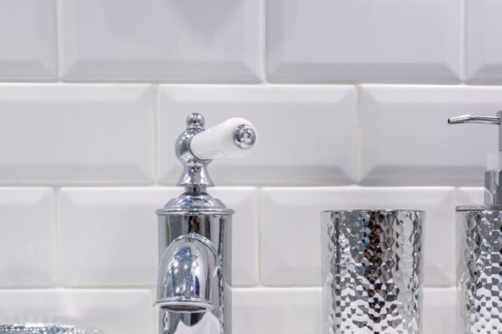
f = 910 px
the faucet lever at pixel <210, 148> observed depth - 22 inches
